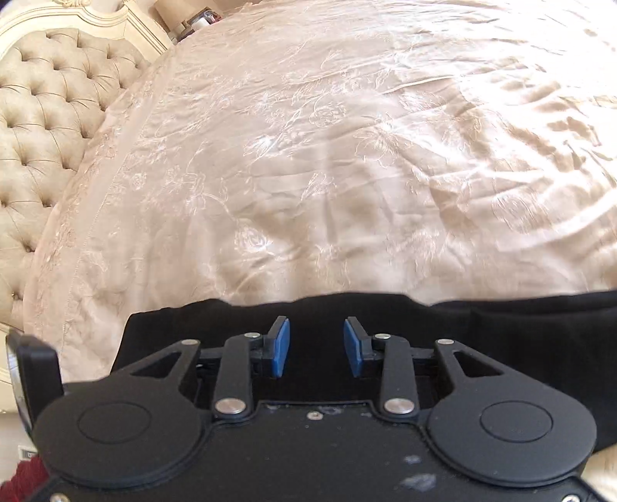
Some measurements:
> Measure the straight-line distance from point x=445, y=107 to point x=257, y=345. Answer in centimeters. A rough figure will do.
37
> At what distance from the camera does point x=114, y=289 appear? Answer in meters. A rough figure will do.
0.46
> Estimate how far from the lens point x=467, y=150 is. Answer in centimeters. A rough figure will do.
29
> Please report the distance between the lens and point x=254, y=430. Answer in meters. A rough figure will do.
0.05
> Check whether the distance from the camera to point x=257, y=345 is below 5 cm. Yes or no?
No.
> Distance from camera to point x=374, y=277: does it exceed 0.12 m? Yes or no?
Yes.
